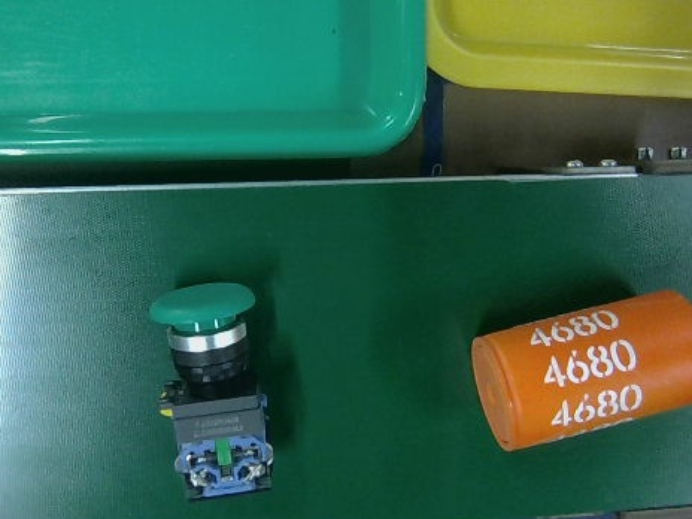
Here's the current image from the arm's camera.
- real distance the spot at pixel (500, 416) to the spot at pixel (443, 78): 165 mm
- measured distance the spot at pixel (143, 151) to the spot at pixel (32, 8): 82 mm
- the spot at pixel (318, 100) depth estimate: 326 mm
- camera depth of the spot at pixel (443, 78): 337 mm
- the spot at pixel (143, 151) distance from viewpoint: 298 mm
